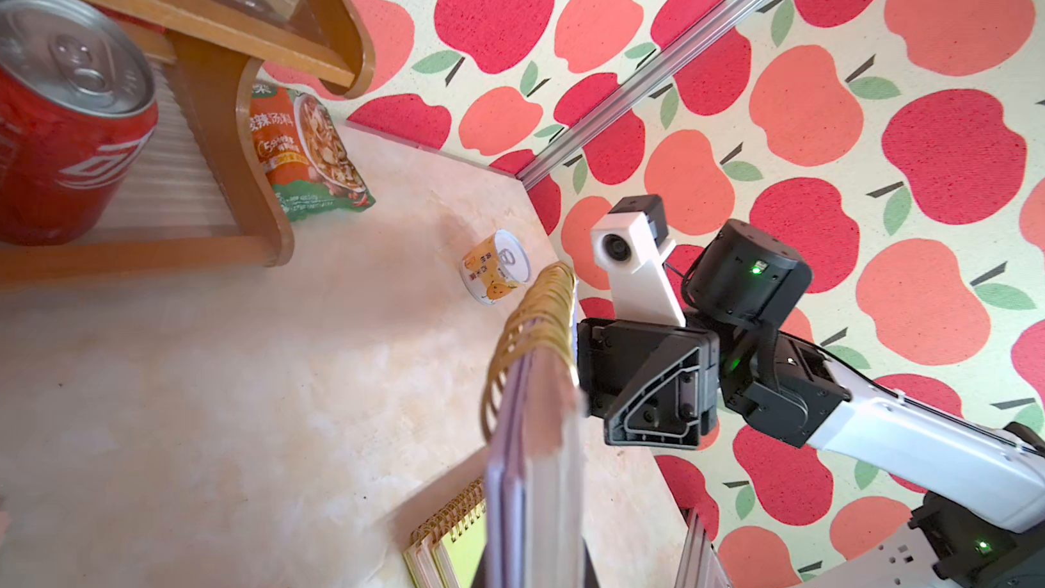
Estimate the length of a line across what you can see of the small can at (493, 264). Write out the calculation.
Real size ≈ 6.8 cm
Edges: (479, 243), (510, 291)
Size in pixels = √((510 - 479)² + (291 - 243)²) = 57 px
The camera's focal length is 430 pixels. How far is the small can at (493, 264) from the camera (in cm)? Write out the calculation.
Depth = focal length × real size / size in pixels = 430 × 6.8 / 57 = 51.3 cm
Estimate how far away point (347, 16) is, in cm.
25.8
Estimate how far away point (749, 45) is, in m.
0.732
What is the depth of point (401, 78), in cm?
53.7
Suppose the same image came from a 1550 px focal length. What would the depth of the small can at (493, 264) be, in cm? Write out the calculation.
Depth = focal length × real size / size in pixels = 1550 × 6.8 / 57 = 184.9 cm
